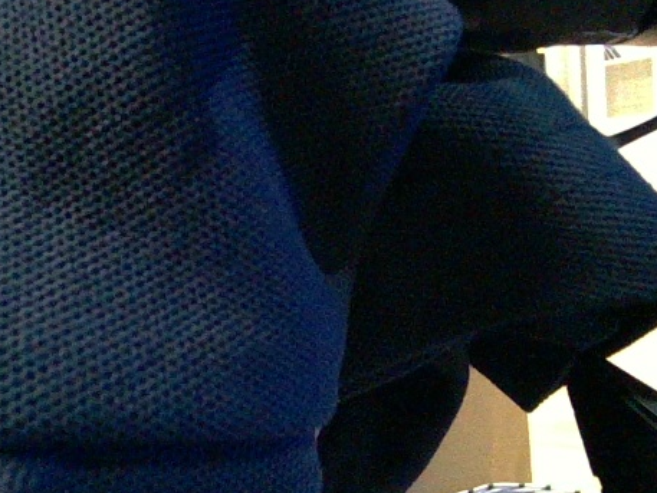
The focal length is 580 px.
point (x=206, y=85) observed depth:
6.3 centimetres
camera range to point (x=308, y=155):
6.9 centimetres
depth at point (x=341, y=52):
6.5 centimetres
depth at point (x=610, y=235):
7.9 centimetres
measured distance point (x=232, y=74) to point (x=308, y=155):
1.3 centimetres
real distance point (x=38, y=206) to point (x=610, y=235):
7.1 centimetres
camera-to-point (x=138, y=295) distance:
6.0 centimetres
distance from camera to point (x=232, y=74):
6.5 centimetres
